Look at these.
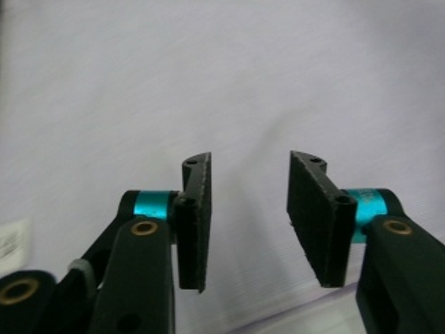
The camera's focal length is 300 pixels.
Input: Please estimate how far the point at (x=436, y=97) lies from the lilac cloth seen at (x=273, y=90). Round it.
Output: 10 cm
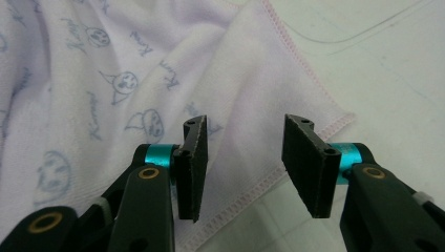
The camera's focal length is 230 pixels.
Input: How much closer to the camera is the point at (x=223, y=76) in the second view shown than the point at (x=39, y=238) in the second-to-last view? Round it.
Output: 3 cm
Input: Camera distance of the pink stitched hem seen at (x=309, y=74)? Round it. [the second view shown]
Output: 14 cm
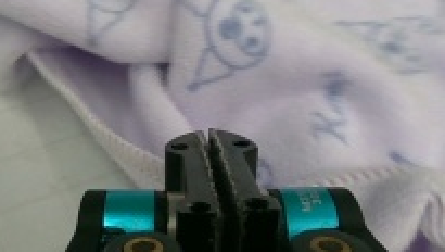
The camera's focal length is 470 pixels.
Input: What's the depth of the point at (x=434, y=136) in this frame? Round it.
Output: 20 cm
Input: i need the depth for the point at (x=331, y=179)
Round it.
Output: 17 cm
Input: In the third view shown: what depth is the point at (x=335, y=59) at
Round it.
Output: 17 cm
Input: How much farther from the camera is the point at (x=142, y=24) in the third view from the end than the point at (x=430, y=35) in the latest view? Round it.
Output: 4 cm
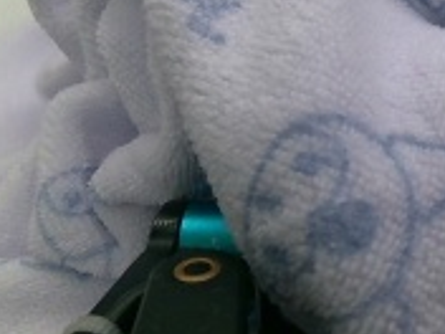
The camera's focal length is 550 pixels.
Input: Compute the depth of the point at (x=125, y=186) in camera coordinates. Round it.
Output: 10 cm
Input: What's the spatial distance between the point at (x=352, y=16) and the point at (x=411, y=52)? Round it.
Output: 1 cm
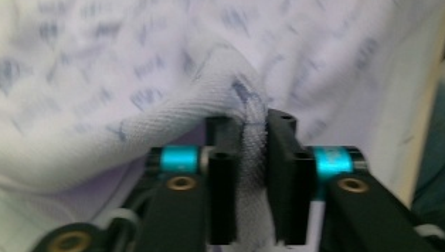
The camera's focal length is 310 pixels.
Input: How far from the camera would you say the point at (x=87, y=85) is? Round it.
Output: 24 cm
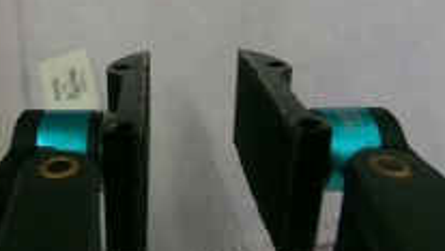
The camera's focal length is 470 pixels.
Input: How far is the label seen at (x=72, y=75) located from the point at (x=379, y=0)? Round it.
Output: 12 cm
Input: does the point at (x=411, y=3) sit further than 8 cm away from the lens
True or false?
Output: True
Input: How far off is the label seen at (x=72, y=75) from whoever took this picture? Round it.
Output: 17 cm
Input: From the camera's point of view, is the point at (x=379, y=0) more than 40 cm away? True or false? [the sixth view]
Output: False
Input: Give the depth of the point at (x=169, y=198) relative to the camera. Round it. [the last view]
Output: 15 cm
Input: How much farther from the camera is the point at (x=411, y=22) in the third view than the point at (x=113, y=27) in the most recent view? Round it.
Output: 5 cm
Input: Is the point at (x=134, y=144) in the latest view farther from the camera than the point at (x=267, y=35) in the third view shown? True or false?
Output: False
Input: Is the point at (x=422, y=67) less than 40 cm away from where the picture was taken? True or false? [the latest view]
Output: True
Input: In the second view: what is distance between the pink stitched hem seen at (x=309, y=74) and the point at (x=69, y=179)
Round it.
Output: 14 cm
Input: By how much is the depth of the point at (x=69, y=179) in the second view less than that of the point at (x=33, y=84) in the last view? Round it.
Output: 6 cm
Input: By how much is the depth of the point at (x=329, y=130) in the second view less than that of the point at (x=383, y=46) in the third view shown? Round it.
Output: 11 cm
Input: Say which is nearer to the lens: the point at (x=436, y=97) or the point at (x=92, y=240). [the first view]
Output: The point at (x=92, y=240)
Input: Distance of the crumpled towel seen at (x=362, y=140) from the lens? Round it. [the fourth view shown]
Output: 7 cm
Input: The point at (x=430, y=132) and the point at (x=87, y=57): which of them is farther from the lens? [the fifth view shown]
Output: The point at (x=430, y=132)
